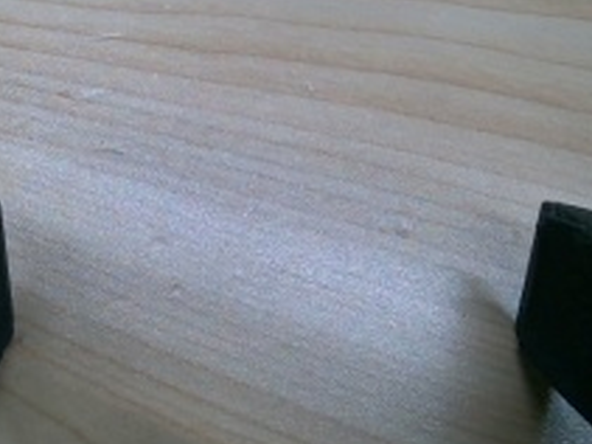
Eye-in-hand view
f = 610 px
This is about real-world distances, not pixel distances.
Question: Distance, the point at (228, 358) to the point at (245, 29)?
Answer: 2.7 inches

Question: how far apart the point at (416, 49) and the point at (270, 403)
Answer: 3.1 inches

Question: Give me the depth of the point at (349, 420).
Answer: 3.8 inches

Question: What's the camera's distance to the point at (228, 358)?
Answer: 3.8 inches

Question: Which sits further from the lens, the point at (270, 403) or the point at (416, 49)?
Answer: the point at (416, 49)

Question: Guess how far the point at (54, 85) is from the lens.
Answer: 4.5 inches

Question: Depth to the point at (245, 29), please.
Answer: 5.0 inches

